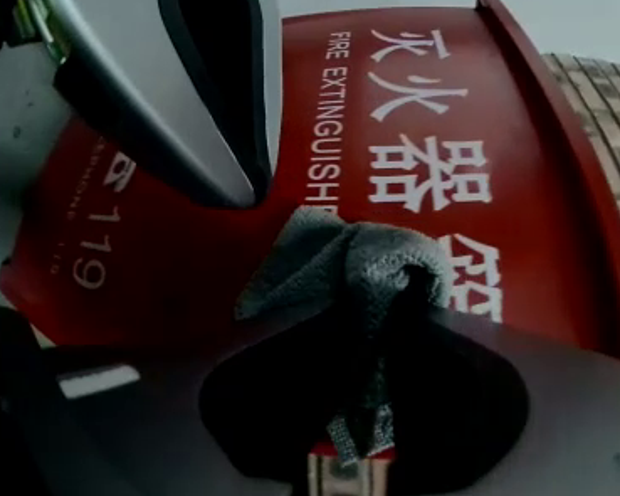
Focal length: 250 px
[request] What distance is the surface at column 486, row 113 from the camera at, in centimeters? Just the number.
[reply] 11.5
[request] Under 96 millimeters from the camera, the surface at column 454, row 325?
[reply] Yes.
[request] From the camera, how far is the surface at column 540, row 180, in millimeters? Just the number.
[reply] 99
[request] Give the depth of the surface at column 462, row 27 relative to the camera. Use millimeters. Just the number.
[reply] 135
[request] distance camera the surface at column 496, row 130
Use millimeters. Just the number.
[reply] 112
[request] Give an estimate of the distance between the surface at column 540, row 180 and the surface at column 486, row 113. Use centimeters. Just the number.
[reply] 5.5
